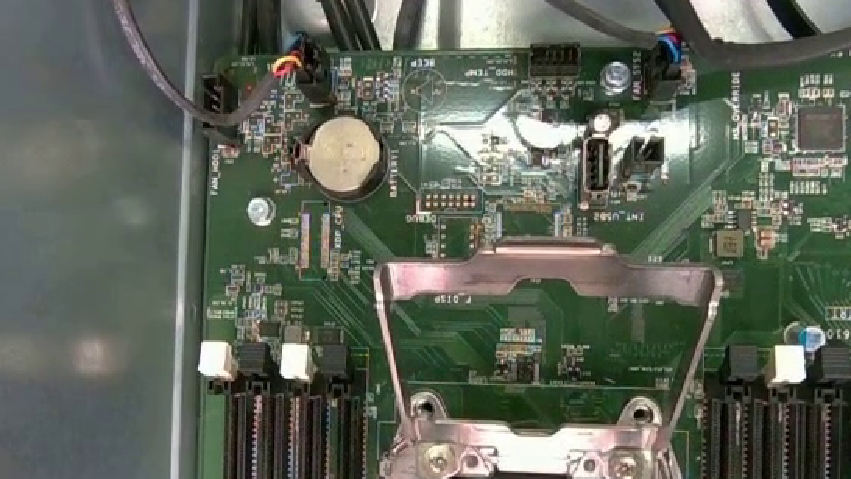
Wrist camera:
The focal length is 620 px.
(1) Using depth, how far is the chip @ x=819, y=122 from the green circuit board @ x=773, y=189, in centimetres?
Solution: 2.0 centimetres.
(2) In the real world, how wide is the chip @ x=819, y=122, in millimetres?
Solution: 12 millimetres.
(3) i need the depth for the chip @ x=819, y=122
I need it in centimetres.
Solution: 15.6 centimetres.
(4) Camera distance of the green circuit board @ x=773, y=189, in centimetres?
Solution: 15.6 centimetres.
